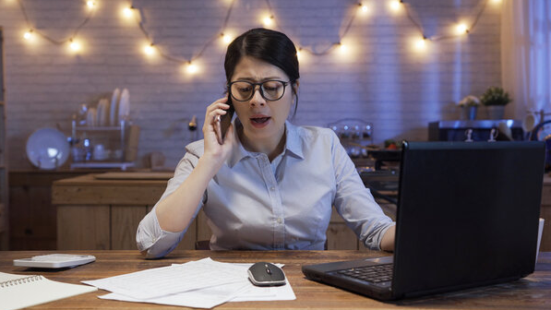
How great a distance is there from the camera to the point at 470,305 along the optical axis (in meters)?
0.88

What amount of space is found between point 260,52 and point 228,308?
2.91 feet

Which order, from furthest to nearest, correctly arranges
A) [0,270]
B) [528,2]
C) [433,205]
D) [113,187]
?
[528,2] > [113,187] > [0,270] > [433,205]

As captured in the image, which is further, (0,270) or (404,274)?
(0,270)

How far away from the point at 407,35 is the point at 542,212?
268cm

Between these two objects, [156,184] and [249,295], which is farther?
[156,184]

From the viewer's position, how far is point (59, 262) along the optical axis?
1.16 m

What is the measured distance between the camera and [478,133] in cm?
429

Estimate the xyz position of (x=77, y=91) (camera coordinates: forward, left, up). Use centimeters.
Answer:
(497, 191, 61)

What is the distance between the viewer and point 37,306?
0.89 meters

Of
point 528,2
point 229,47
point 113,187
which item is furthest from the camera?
point 528,2

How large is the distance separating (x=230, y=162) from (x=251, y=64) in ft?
1.04

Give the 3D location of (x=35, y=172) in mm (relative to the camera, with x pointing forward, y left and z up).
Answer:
(4501, 2092, -149)

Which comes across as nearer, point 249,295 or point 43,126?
point 249,295

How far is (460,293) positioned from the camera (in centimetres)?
95

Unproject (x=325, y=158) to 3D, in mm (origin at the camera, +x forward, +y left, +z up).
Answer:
(1704, -165, -11)

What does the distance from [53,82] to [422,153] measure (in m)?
4.85

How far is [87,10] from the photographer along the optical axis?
16.3 ft

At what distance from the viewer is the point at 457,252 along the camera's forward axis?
2.89ft

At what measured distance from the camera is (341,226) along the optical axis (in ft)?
8.85

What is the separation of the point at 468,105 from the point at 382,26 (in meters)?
1.10

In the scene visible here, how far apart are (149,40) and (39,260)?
4053 mm

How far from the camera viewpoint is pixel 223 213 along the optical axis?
1.58 m
